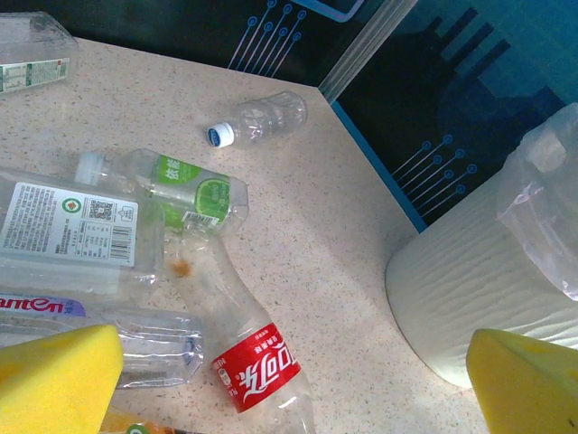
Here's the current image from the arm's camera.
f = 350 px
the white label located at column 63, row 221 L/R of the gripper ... left
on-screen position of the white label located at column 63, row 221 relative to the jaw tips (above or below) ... above
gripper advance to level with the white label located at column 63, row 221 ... 156 millimetres
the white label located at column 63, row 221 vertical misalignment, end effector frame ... down 47 millimetres
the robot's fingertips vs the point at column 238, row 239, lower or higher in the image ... lower
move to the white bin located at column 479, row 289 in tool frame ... right 208 millimetres / down 179 millimetres / forward 249 millimetres
